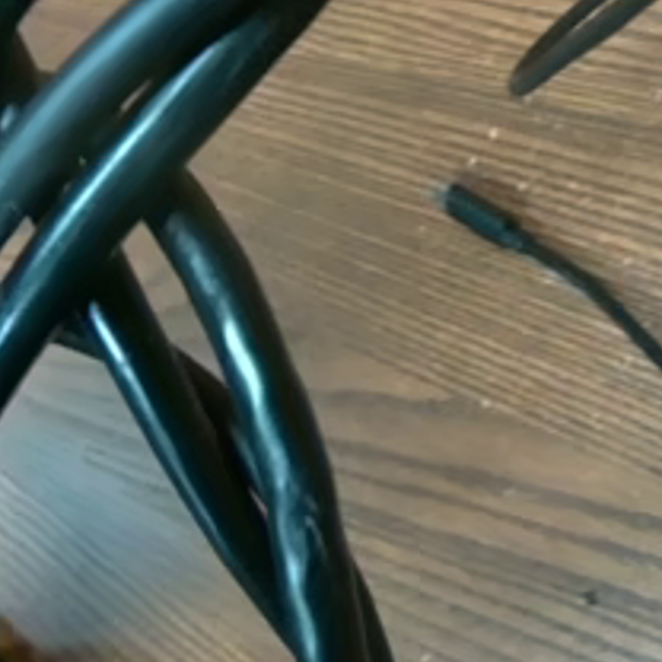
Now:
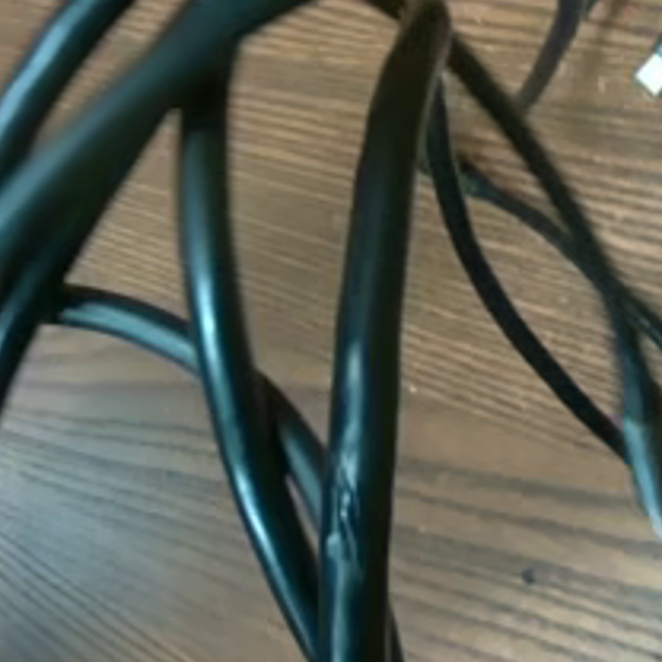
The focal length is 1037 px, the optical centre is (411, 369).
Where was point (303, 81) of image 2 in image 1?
[393, 90]
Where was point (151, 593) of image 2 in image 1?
[206, 586]
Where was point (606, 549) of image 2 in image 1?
out of view
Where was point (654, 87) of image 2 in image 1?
out of view
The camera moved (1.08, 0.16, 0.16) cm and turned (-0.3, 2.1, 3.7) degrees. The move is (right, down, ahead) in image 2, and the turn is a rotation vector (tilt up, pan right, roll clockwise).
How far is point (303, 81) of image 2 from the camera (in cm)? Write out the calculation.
In image 1: (393, 90)
Lens distortion: small
Corrected for the turn = (393, 90) rotated by (0.3, -2.1, -3.7) degrees = (337, 87)
Disparity in x = 337 − 303 = 34 px
Pixels from centre = 337 − 411 = -74 px
Depth = (focal length × move right − pixels from centre × move ahead) ÷ disparity = (1037 × 1.08 − (-74) × 0.16) ÷ 34 = (1119.96 − (-11.84)) ÷ 34 = 1131.8 ÷ 34 = 33.3 cm
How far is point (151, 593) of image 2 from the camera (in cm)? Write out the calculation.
In image 1: (206, 586)
Lens distortion: small
Corrected for the turn = (206, 586) rotated by (0.3, -2.1, -3.7) degrees = (181, 596)
Disparity in x = 181 − 151 = 30 px
Pixels from centre = 181 − 411 = -230 px
Depth = (focal length × move right − pixels from centre × move ahead) ÷ disparity = (1037 × 1.08 − (-230) × 0.16) ÷ 30 = (1119.96 − (-36.8)) ÷ 30 = 1156.76 ÷ 30 = 38.6 cm
